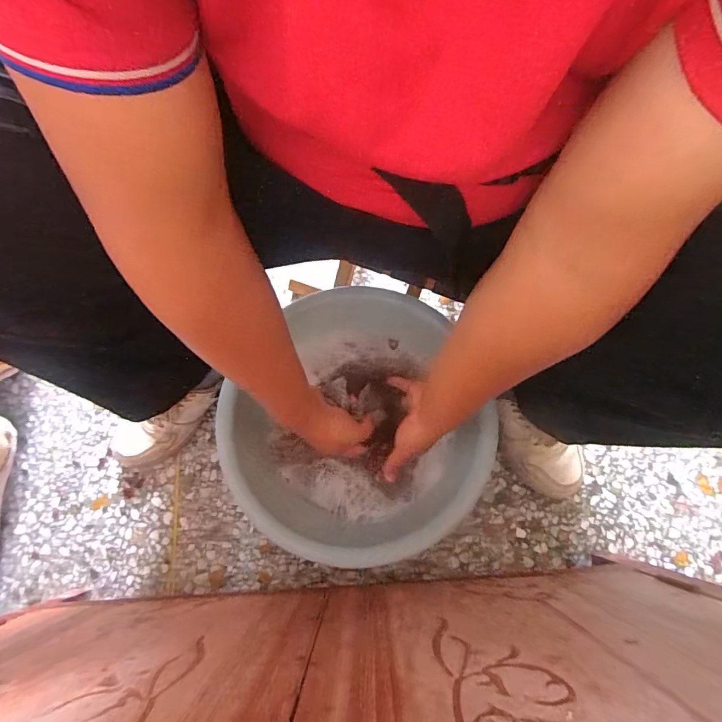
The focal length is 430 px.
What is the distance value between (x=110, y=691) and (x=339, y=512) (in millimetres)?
338

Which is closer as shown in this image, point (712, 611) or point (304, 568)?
point (712, 611)

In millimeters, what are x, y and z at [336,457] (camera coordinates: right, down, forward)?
(-36, 138, 610)

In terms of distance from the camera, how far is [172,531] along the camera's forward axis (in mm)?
638

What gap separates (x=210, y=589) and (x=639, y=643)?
20.99 inches

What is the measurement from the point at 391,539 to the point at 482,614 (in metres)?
0.155

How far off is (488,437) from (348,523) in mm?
226

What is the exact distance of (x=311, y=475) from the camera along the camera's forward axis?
616 mm

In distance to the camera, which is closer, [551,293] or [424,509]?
[551,293]

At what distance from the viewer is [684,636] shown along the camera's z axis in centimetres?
33.1

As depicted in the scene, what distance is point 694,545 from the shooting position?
0.615 meters

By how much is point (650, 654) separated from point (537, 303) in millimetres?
253

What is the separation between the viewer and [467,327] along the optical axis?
38.1 centimetres

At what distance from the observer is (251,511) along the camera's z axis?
1.743 ft

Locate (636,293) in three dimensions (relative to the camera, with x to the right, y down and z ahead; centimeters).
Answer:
(17.5, -4.3, 27.2)

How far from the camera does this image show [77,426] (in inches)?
26.87

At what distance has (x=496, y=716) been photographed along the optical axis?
0.235 meters

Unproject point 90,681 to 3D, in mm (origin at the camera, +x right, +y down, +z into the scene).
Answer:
(-195, 232, 309)

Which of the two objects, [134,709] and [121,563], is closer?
[134,709]

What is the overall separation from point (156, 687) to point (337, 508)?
1.076 ft

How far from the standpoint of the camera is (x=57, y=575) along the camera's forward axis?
2.051ft

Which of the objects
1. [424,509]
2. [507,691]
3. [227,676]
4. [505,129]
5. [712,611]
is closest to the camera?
[505,129]

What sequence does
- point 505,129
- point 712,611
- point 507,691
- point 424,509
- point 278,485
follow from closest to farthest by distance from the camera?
point 505,129 < point 507,691 < point 712,611 < point 424,509 < point 278,485
